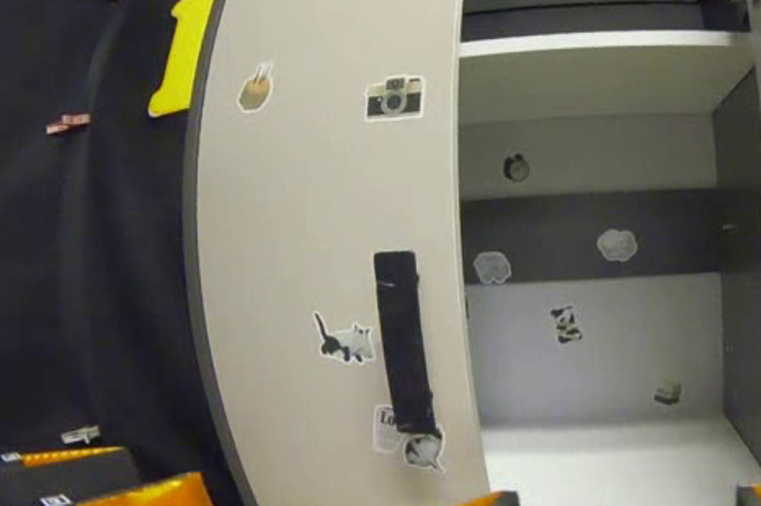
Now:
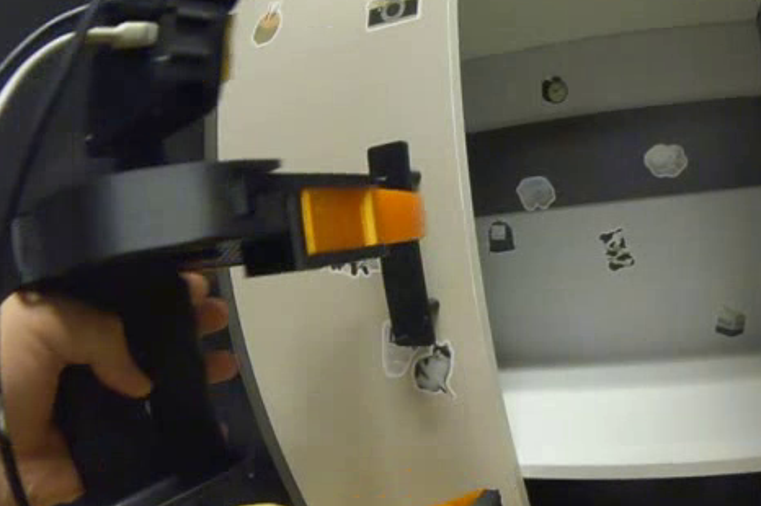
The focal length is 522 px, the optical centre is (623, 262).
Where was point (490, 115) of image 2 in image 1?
hidden
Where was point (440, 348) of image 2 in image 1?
[433, 431]
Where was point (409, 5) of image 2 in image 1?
[411, 100]
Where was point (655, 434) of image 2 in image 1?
[611, 499]
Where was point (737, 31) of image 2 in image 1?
[692, 123]
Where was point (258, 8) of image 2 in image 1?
[246, 68]
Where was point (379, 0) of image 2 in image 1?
[379, 89]
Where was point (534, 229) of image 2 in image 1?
[489, 300]
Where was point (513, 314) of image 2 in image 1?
hidden
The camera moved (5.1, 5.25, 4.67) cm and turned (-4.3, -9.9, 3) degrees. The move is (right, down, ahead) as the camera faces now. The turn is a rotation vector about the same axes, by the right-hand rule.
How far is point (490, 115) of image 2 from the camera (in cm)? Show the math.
Match in image 1: hidden, so can't triangulate
Estimated depth ≈ 58.4 cm
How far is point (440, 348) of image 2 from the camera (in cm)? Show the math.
Match in image 1: (433, 431)
Lens distortion: too large to triangulate
Estimated depth ≈ 31.9 cm
